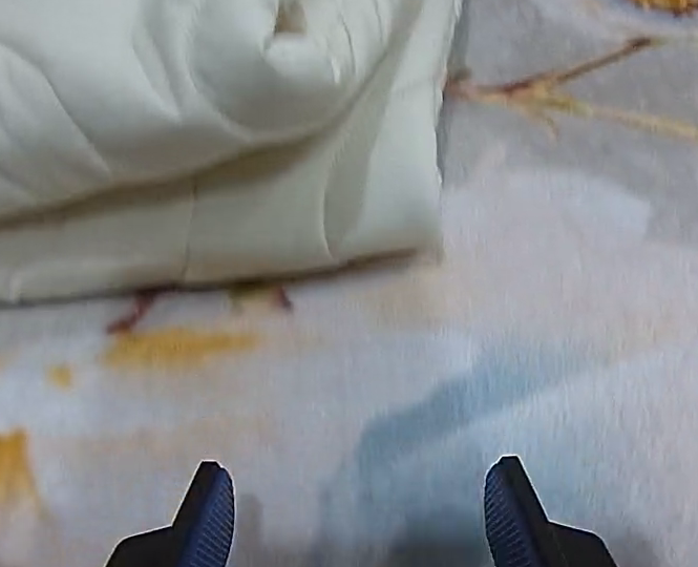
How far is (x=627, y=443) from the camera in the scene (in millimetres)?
133

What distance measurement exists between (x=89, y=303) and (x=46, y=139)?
0.072m

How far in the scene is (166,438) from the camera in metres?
0.160

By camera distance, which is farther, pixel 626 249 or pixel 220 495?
pixel 626 249

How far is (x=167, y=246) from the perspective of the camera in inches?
7.30

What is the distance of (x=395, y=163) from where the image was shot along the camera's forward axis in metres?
0.170

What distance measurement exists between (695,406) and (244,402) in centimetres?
11.1

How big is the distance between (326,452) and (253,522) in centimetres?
2.4

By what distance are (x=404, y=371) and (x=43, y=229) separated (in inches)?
4.72

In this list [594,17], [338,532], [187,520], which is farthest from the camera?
[594,17]

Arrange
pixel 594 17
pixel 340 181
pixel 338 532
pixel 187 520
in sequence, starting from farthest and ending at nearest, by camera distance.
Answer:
pixel 594 17 > pixel 340 181 > pixel 338 532 > pixel 187 520

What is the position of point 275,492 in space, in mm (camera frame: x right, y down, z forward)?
(-17, 48, 143)

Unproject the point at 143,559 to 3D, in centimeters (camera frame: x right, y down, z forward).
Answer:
(-3.0, 4.0, 8.6)

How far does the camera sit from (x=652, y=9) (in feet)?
0.845

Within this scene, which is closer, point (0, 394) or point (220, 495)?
point (220, 495)

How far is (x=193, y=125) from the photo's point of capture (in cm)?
14.0

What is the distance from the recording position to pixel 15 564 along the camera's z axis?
0.456 feet

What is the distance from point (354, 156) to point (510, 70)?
105 millimetres

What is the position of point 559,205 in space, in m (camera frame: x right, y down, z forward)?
(0.064, -0.024, 0.190)

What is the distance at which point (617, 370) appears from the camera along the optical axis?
0.484 ft

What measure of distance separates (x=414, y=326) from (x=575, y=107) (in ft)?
0.363

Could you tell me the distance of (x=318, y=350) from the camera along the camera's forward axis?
0.171 meters

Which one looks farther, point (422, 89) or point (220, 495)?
point (422, 89)
